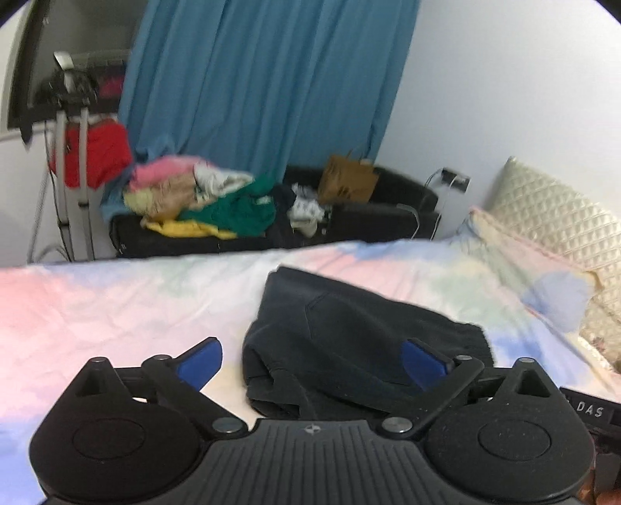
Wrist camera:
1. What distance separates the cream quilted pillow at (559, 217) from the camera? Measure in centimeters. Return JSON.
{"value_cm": 86.6}
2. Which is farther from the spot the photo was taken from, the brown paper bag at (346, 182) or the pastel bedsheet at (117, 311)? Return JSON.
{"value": "brown paper bag"}
